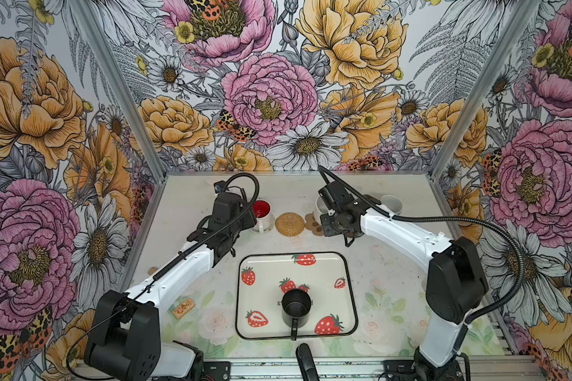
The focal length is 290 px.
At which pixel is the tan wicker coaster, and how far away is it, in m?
(290, 224), 1.070 m
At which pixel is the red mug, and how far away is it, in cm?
(264, 216), 99.2 cm
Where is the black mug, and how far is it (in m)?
(296, 304), 0.867 m
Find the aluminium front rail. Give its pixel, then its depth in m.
(247, 376), 0.766 m
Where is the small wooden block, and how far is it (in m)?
(183, 304), 0.863 m
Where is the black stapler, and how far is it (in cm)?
(309, 372), 71.6 cm
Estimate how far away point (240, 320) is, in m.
0.844
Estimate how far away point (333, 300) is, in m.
0.882
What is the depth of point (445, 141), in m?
1.168
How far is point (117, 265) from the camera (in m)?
0.965
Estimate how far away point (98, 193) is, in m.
0.871
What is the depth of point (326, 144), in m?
1.182
